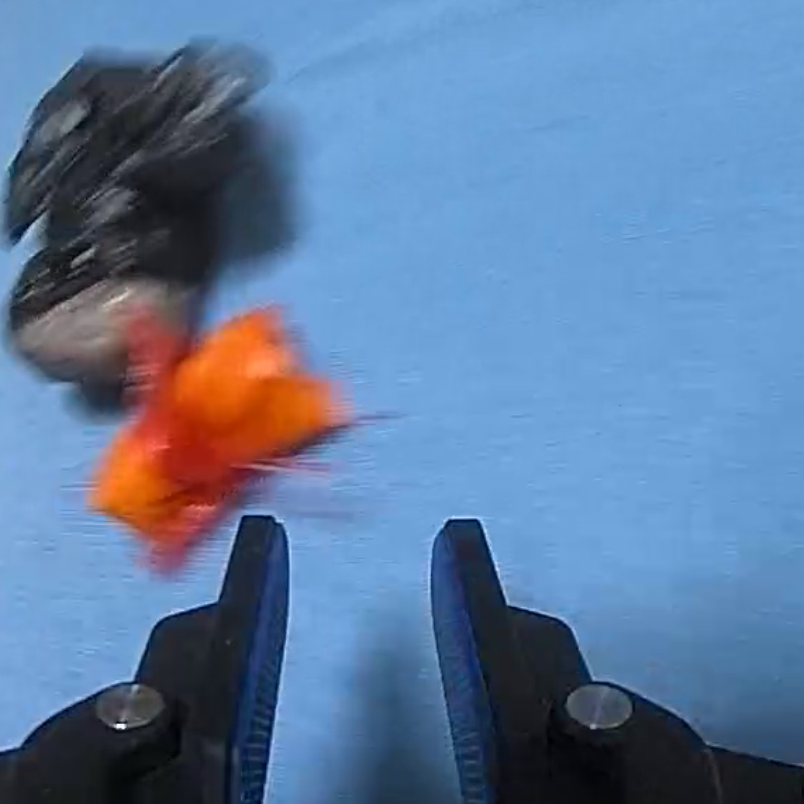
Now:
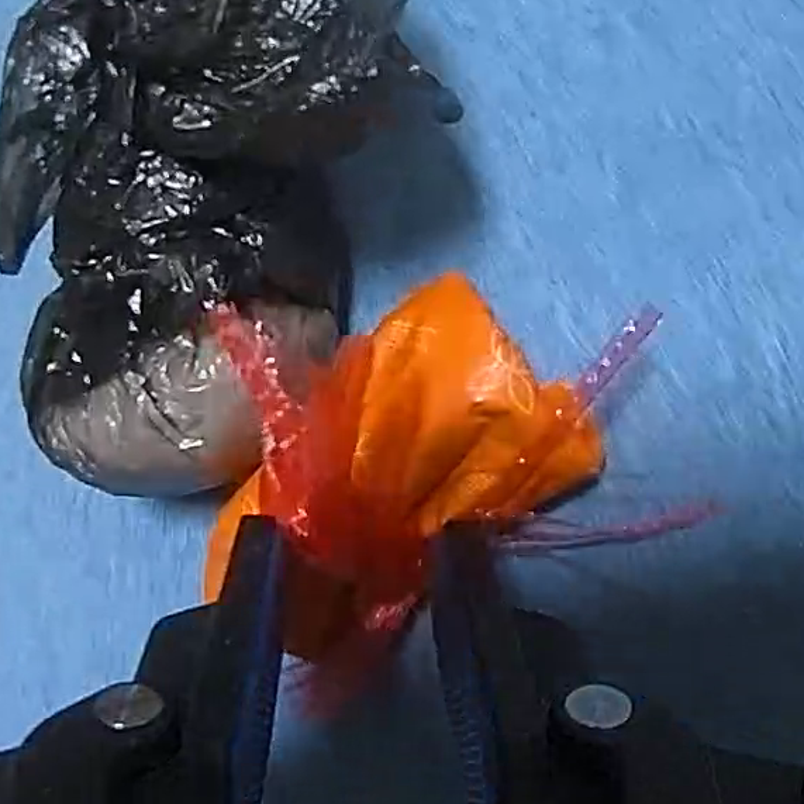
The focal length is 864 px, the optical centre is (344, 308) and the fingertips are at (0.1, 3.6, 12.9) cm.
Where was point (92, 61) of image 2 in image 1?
[86, 122]
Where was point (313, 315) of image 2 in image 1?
[187, 287]
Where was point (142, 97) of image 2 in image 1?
[111, 148]
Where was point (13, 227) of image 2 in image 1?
[21, 214]
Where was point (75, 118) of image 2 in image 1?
[70, 154]
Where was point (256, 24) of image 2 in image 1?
[172, 121]
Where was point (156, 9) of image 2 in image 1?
[126, 100]
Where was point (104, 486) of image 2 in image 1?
[48, 376]
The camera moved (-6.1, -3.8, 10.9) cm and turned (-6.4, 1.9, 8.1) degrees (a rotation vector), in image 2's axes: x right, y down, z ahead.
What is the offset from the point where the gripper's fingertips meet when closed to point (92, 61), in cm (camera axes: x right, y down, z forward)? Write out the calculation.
Same point in image 1: (86, 122)
Lens distortion: too large to triangulate
Estimated depth ≈ 14.8 cm
Right of the camera ≈ -4.6 cm
Down from the camera ≈ -4.5 cm
From the fingertips = (right, down, depth) − fingertips = (-4.6, -4.5, 14.8) − (0.1, 3.6, 12.9) = (-4.7, -8.1, 1.9) cm
Between the fingers? no
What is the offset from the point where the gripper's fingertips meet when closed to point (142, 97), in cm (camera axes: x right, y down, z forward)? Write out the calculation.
Same point in image 1: (111, 148)
Lens distortion: too large to triangulate
Estimated depth ≈ 14.6 cm
Right of the camera ≈ -3.5 cm
Down from the camera ≈ -3.7 cm
From the fingertips = (right, down, depth) − fingertips = (-3.5, -3.7, 14.6) − (0.1, 3.6, 12.9) = (-3.6, -7.3, 1.7) cm
Between the fingers? no
